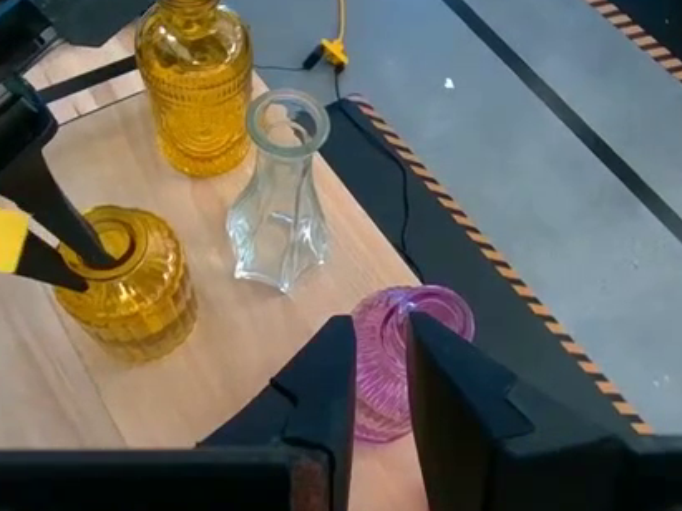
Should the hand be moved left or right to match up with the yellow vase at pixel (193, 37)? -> Left.
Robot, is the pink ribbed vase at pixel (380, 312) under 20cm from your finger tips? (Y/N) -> Y.
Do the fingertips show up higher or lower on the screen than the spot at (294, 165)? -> Lower.
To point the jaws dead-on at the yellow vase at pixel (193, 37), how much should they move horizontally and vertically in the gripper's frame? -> Left 8.2cm, then up 5.9cm.
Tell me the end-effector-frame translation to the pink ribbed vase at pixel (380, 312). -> Right 1.0cm, then down 4.9cm, then forward 10.2cm.
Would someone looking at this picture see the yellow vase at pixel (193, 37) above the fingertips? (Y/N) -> Y.
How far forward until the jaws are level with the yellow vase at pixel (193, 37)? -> About 20.0cm.
